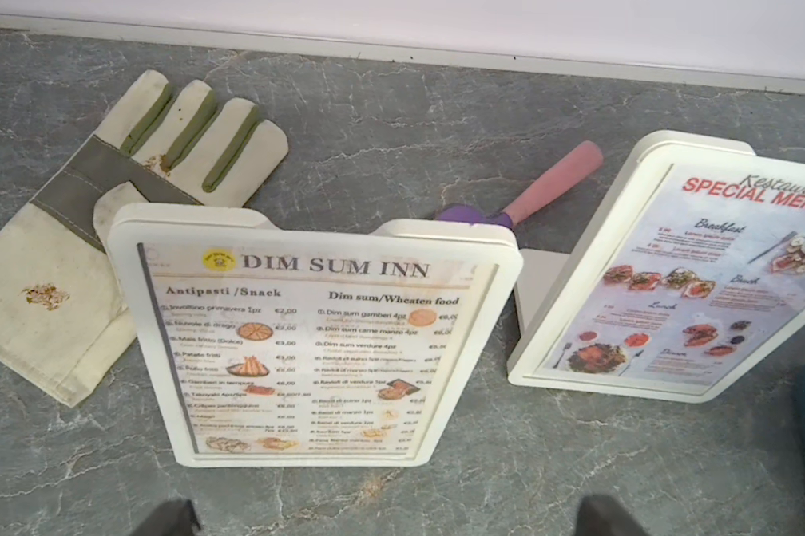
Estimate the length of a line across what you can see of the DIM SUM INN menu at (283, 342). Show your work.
True size ≈ 16.6 cm
Edges: (142, 343), (483, 341)
Size in pixels = √((483 - 142)² + (343 - 341)²) = 341 px
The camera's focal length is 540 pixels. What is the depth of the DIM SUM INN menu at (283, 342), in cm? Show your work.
Depth = focal length × true size / size in pixels = 540 × 16.6 / 341 = 26.3 cm
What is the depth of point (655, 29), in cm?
56.4
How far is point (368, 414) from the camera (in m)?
0.320
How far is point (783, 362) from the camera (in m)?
0.463
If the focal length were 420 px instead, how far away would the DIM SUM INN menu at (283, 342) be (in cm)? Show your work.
Depth = focal length × true size / size in pixels = 420 × 16.6 / 341 = 20.4 cm
